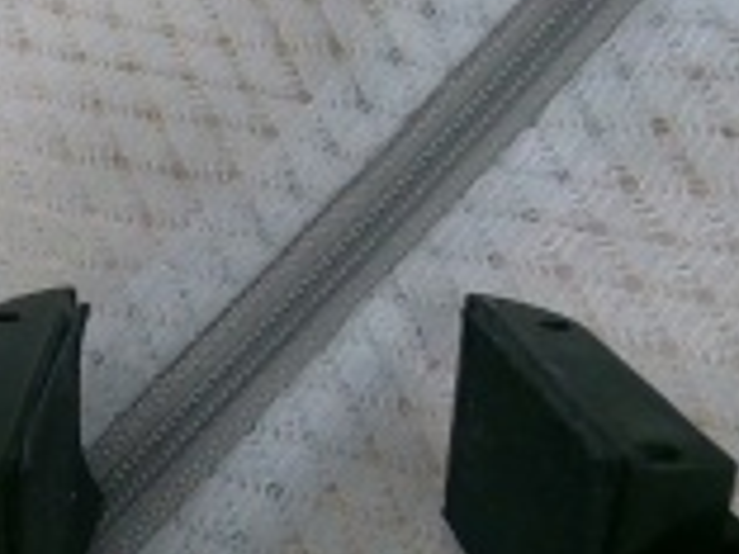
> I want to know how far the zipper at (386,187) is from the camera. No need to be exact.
14 cm
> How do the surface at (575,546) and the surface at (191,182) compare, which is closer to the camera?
the surface at (575,546)
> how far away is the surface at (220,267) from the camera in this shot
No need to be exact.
13 cm
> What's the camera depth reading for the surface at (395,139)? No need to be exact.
14 cm
